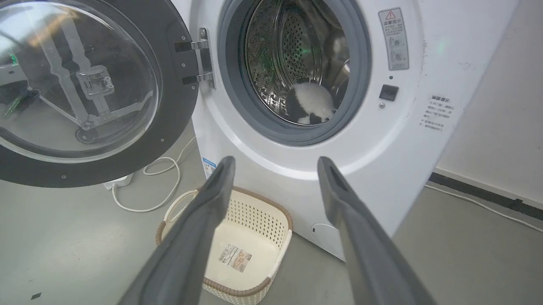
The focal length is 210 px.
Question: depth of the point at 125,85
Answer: 0.370m

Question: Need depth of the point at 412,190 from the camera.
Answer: 0.345m

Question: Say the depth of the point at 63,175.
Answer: 0.414m

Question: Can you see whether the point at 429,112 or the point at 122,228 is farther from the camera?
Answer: the point at 122,228

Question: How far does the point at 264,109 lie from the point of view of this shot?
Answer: 0.573m

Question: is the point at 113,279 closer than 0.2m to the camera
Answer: nope

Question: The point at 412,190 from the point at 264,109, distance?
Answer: 0.390m

